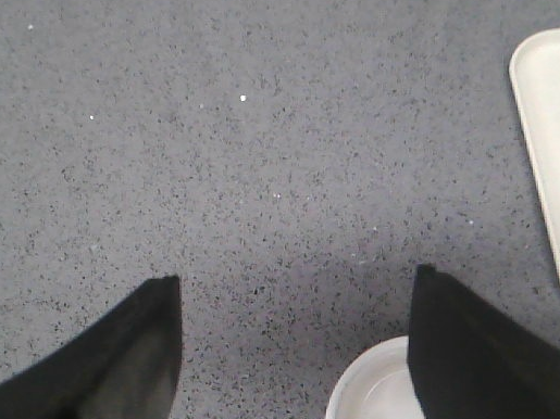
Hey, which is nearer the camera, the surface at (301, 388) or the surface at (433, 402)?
The surface at (433, 402).
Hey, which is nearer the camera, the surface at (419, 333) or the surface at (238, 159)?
The surface at (419, 333).
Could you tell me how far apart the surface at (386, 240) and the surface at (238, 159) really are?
~0.131 m.
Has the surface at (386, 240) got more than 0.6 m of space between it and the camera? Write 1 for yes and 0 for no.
0
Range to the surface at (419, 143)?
~0.391 m.
